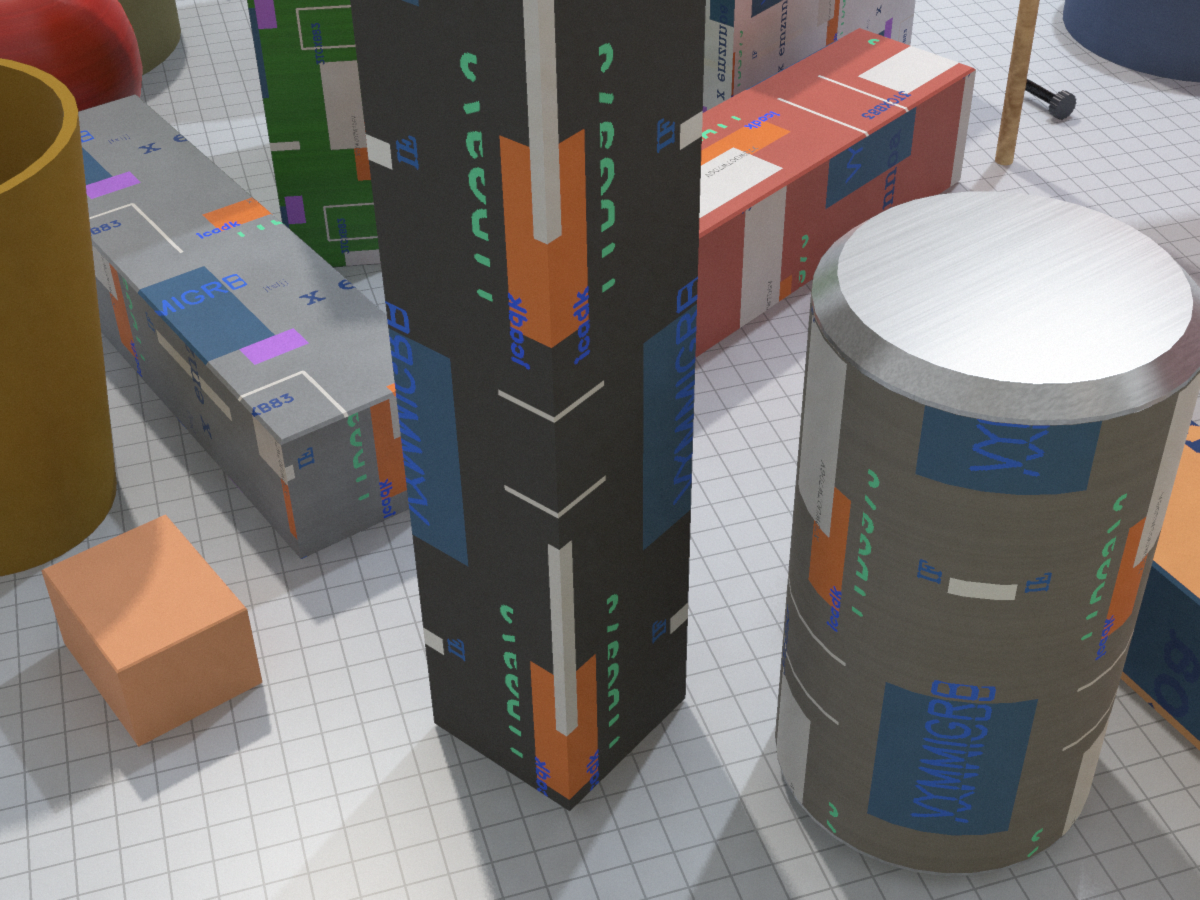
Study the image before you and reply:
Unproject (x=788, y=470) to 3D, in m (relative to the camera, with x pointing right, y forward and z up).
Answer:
(0.049, 0.424, -0.005)

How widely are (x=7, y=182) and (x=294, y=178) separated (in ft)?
0.494

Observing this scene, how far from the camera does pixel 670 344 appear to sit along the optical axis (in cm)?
29.4

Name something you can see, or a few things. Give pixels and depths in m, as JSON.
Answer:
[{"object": "bolt", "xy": [1056, 101], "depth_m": 0.565}, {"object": "can", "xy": [975, 519], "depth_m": 0.263}]

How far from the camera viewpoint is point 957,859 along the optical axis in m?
0.317

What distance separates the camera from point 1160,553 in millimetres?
345

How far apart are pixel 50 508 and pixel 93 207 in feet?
0.353

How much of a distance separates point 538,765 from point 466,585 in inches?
1.76

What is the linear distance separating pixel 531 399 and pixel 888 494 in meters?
0.061

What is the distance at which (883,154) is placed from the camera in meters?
0.492

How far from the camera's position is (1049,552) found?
266 millimetres

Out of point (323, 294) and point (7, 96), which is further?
point (323, 294)

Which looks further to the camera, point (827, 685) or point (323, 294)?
point (323, 294)

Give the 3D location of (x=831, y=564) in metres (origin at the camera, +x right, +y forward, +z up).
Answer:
(0.041, 0.289, -0.020)

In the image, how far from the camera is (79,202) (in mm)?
362

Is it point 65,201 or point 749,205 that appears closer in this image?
point 65,201

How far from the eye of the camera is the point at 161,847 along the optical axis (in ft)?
1.094

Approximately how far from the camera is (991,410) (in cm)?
25.0
